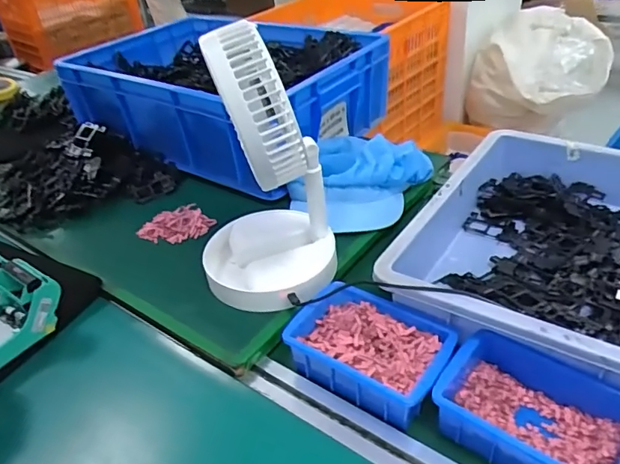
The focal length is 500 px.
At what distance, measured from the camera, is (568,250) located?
568 mm

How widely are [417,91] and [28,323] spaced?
1171 millimetres

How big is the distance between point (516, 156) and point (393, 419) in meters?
0.433

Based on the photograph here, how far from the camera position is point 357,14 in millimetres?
1455

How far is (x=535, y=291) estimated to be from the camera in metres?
0.532

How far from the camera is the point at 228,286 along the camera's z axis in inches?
22.44

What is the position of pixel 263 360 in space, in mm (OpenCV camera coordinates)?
(-48, 132, 515)

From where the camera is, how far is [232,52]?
415 millimetres

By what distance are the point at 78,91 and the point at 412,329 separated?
0.642 metres

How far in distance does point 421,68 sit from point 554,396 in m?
1.052

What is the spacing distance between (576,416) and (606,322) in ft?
0.364

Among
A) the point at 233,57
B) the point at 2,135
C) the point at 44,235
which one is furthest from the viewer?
the point at 2,135

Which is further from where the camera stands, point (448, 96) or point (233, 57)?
point (448, 96)

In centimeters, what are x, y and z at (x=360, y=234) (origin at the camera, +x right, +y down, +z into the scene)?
(6.4, 0.3, 63.8)

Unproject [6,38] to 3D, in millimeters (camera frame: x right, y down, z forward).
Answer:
(-1112, -709, 1836)

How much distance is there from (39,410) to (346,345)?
313 millimetres

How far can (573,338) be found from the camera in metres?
0.407

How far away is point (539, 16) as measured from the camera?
4.384 ft

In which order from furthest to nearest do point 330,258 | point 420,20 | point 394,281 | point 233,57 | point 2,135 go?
point 420,20, point 2,135, point 330,258, point 394,281, point 233,57

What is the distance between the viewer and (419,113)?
1.432 metres

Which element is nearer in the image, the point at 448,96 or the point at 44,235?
the point at 44,235

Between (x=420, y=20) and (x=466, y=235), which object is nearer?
(x=466, y=235)

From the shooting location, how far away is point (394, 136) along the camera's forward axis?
138.1 cm
